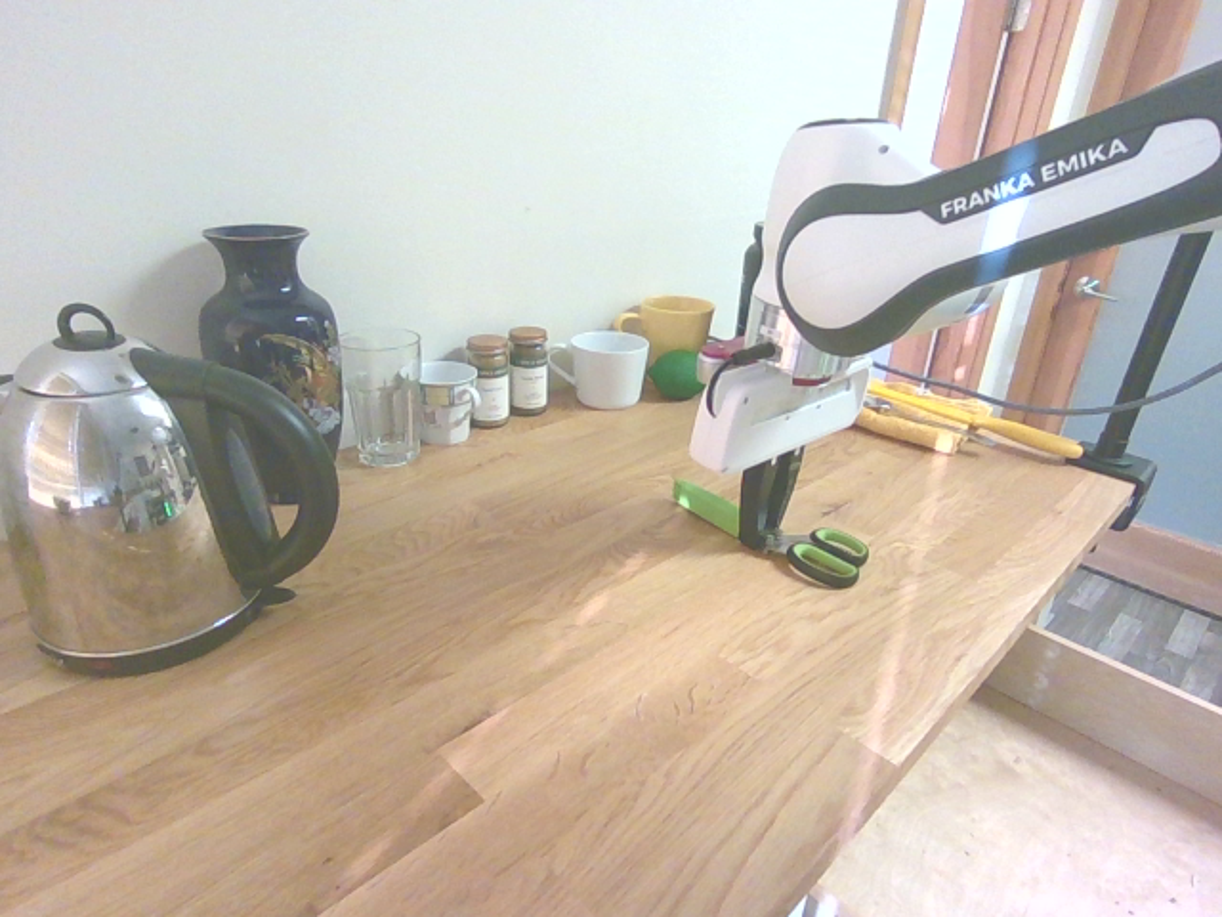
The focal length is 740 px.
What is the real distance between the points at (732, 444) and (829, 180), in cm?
19.6
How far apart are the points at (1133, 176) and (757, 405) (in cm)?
28.0
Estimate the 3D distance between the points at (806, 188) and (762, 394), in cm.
14.9
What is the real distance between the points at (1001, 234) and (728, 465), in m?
0.255
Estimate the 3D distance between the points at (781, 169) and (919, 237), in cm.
17.3
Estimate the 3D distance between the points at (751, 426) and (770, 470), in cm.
7.5
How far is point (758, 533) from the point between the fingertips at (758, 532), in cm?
1.8
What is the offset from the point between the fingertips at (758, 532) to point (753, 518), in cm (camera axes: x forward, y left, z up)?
-2.0, 0.9, 1.4
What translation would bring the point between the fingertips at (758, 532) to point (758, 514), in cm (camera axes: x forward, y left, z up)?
-2.8, 0.6, 1.8
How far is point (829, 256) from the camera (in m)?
0.416
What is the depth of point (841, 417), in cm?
65.9
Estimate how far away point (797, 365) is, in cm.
56.3
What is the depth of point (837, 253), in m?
0.413
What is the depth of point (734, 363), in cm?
54.3
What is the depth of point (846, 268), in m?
0.412
